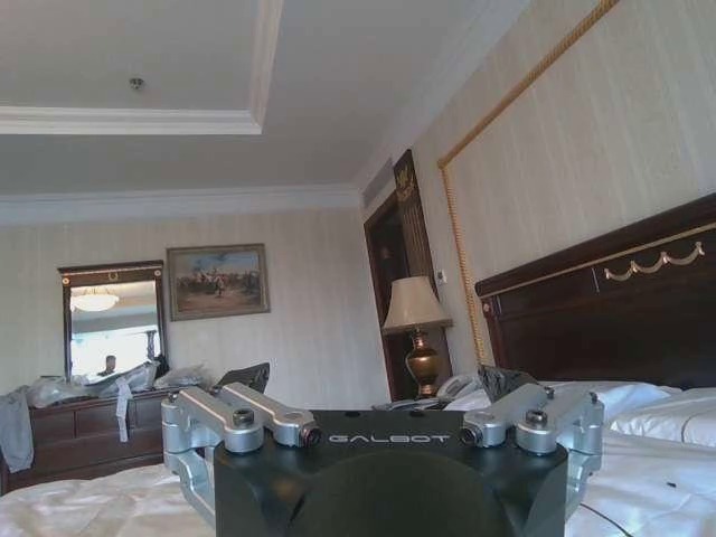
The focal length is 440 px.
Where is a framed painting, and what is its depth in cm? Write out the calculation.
Location: (215, 280)
Edges: (169, 284), (266, 277)
Span in the image = √((266 - 169)² + (284 - 277)²) = 97 px
Real span ≈ 79.7 cm
Distance from the camera = focal length · real span / span in the image = 440 · 79.7 / 97 = 361.5 cm
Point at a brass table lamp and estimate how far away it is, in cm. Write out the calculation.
Location: (416, 310)
Edges: (394, 282), (439, 368)
Span in the image = √((439 - 394)² + (368 - 282)²) = 97 px
Real span ≈ 59.1 cm
Distance from the camera = focal length · real span / span in the image = 440 · 59.1 / 97 = 268.1 cm
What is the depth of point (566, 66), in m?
1.722
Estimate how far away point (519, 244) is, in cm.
207.9
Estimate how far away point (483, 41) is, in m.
2.189
